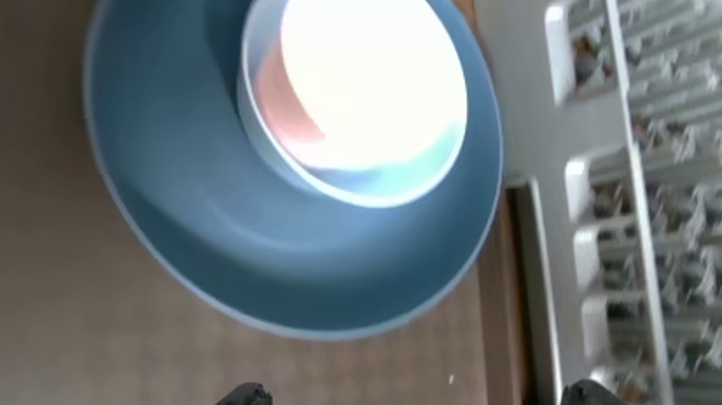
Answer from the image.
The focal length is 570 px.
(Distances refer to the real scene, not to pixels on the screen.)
Pixel (576, 283) and pixel (326, 353) sit about 14.5 cm from each other.
The camera depth at pixel (261, 89) is 24.2 cm.
In camera coordinates, pixel (326, 353) has a depth of 29.4 cm.
Of pixel (374, 311) and pixel (98, 28), the one sitting further away is pixel (374, 311).
A straight line from pixel (374, 311) to pixel (6, 84) would be 18.1 cm long.
Looking at pixel (6, 84) and pixel (341, 400), what sits nearer the lens is pixel (6, 84).
The distance from pixel (341, 400) to pixel (98, 28) is 20.2 cm.
The distance between the camera and pixel (576, 283) comes out to 31.3 cm.
